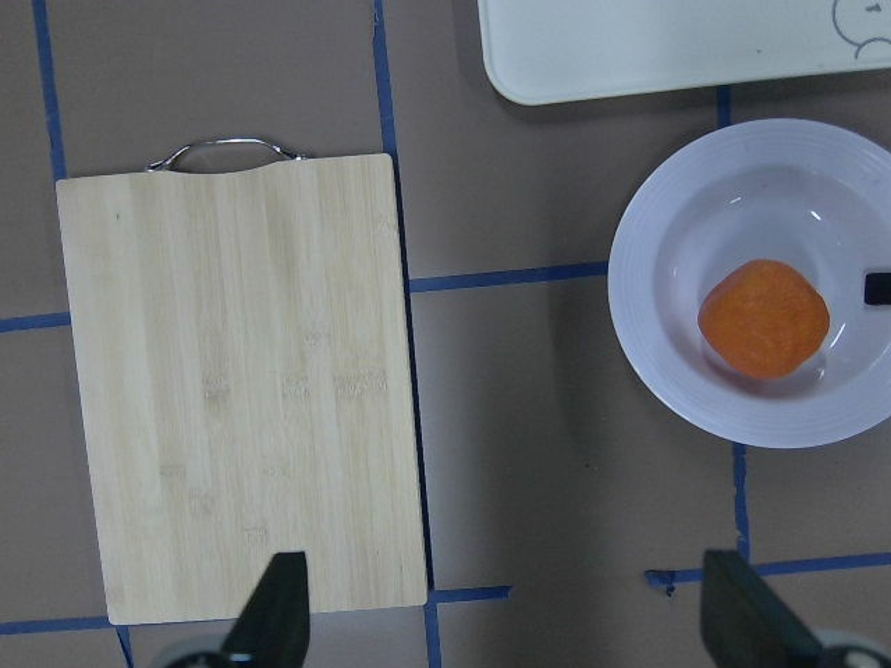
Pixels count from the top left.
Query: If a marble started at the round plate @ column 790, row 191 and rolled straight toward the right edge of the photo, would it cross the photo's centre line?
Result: no
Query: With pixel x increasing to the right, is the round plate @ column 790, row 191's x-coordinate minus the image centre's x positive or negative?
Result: positive
